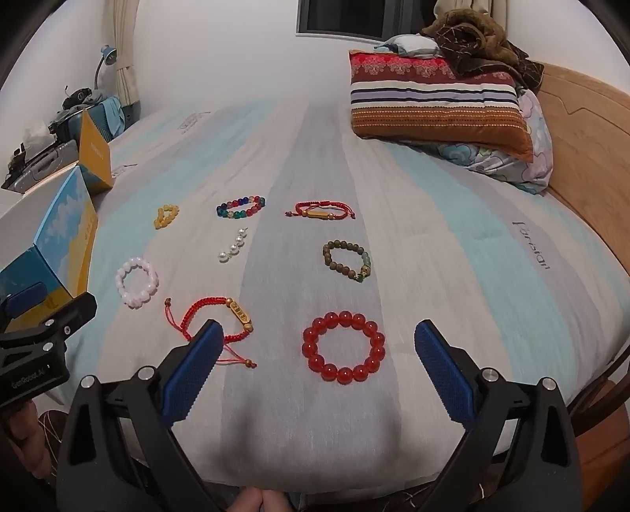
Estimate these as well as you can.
> At what distance from the camera does the point at (138, 238) appear?
The camera is 28.2 cm from the point at (138, 238).
> Which has the lower depth value, the point at (432, 71) or the point at (277, 350)?
Closer: the point at (277, 350)
> The point at (154, 213) or the point at (430, 396), which one's closer?
The closer one is the point at (430, 396).
> Depth-wise, which is further back, the point at (173, 332) or the point at (467, 204)?
I think the point at (467, 204).
> Could you tell me how far apart the point at (154, 213) and the point at (467, 204) really are?
Straight line: 58.9 cm.
